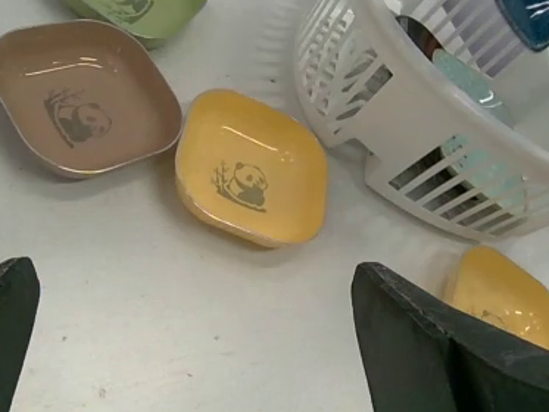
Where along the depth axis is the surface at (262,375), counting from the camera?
Approx. 445 millimeters
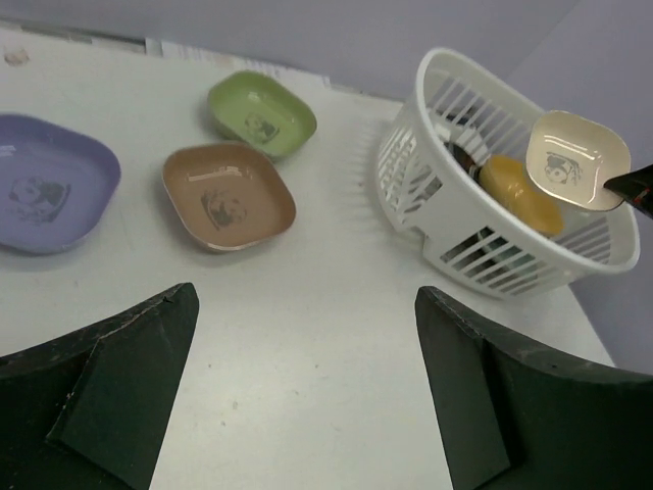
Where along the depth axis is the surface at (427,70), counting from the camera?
Approx. 611 millimeters
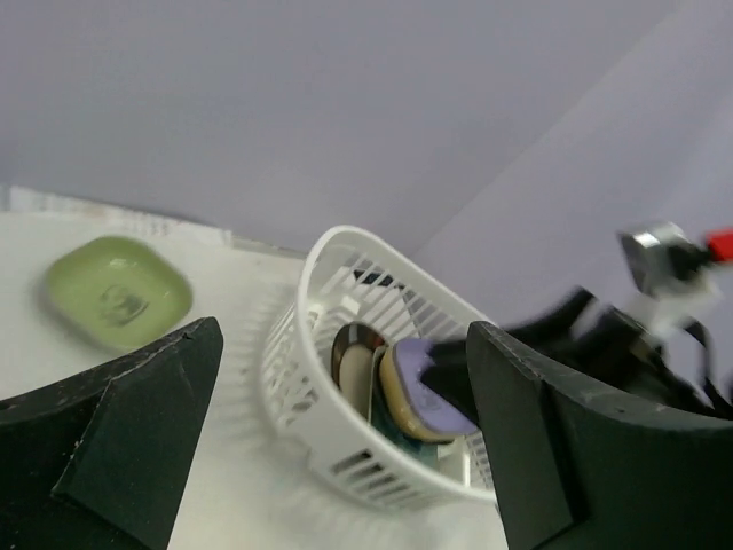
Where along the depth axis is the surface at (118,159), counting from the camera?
Approx. 589 millimeters
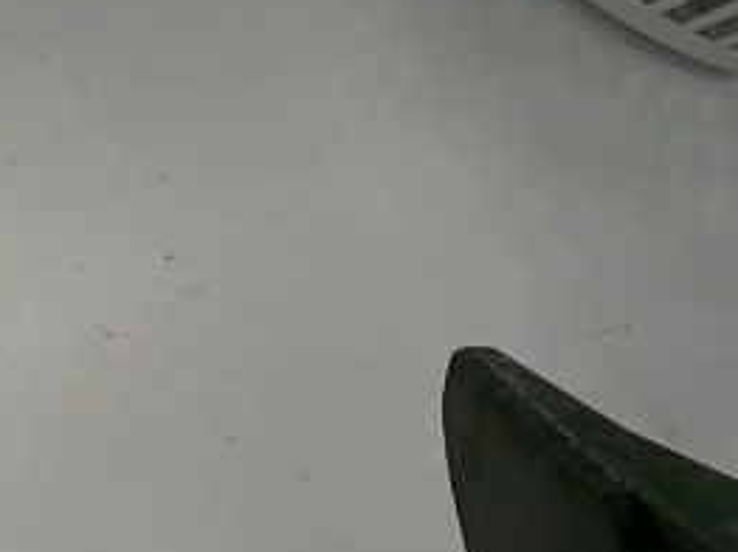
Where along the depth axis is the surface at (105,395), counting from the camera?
Approx. 366 millimeters
